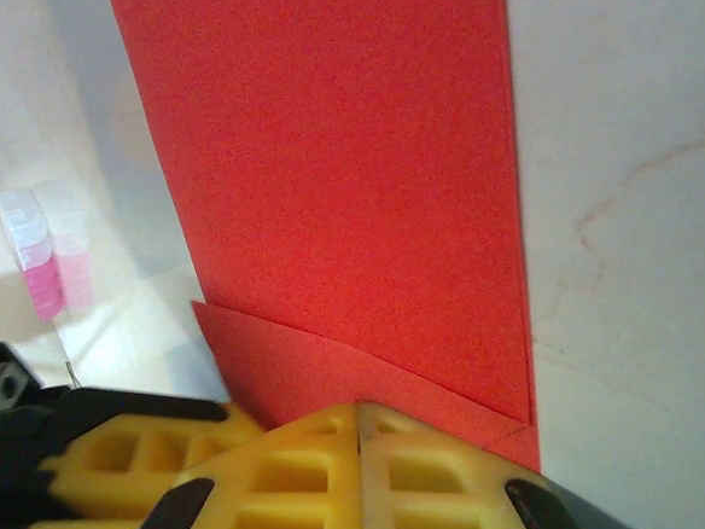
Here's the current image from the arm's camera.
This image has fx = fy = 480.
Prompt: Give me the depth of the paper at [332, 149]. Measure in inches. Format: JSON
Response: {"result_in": 3.0}

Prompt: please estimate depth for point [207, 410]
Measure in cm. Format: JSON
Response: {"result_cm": 12.1}

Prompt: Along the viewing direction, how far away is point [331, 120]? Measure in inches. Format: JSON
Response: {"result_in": 2.9}

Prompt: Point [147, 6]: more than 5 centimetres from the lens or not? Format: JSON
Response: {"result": true}

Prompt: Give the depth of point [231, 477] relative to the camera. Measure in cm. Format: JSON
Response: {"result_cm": 6.5}

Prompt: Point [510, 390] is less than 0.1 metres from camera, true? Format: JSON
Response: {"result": true}

